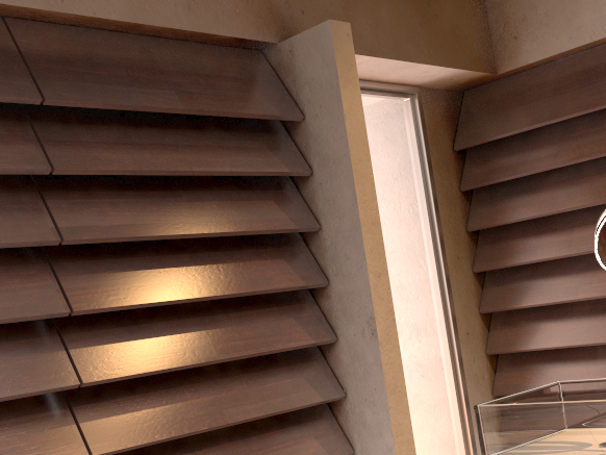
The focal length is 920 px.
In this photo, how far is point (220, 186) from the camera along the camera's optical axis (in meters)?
2.95

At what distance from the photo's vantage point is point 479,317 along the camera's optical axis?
422cm

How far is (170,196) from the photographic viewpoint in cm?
278

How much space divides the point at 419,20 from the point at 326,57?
913 mm

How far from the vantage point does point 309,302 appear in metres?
3.12

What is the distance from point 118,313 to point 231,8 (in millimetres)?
1130

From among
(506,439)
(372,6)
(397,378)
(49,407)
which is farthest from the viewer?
(372,6)

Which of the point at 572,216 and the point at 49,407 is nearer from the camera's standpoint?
the point at 49,407

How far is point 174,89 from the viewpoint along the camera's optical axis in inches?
111

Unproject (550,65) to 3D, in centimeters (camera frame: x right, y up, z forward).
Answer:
(108, 71, 409)

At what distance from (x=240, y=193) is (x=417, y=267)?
1.27 metres

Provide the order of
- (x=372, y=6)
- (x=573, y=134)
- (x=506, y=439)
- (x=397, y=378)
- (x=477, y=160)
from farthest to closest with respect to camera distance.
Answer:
(x=477, y=160) → (x=573, y=134) → (x=372, y=6) → (x=397, y=378) → (x=506, y=439)

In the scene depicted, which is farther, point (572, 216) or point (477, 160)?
point (477, 160)

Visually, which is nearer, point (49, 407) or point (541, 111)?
point (49, 407)

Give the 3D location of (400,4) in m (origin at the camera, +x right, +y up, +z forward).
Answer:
(0.39, 0.90, 3.77)

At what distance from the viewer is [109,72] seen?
2.70 m

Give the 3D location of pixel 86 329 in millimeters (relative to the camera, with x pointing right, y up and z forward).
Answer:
(-592, -280, 2514)

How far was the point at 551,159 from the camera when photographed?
12.9ft

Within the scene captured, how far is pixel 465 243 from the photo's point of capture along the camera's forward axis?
424 cm

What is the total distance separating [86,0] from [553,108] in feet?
6.89

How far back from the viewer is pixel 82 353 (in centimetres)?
245

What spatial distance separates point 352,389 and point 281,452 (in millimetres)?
339

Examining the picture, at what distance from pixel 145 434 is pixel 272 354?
61cm
